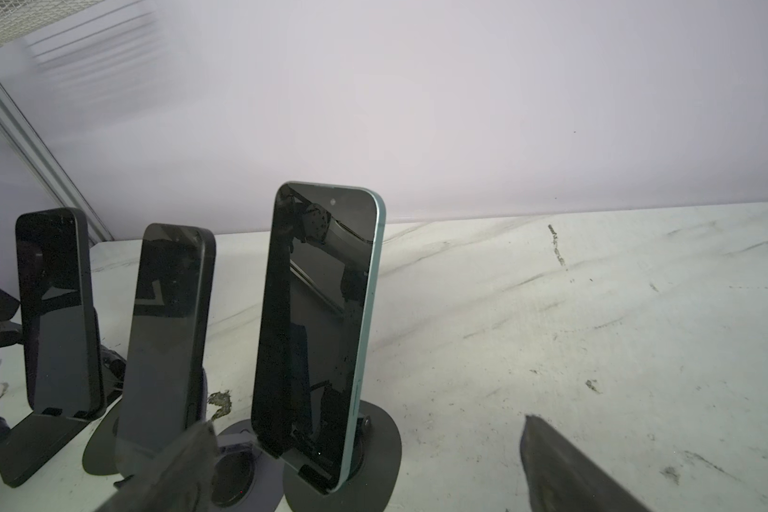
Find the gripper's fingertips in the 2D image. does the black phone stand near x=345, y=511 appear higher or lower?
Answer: The black phone stand near x=345, y=511 is lower in the 2D image.
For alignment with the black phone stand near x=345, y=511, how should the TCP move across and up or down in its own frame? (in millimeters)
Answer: Shift 12 mm to the left and 140 mm down.
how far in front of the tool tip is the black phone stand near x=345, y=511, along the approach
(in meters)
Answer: 0.051 m forward.
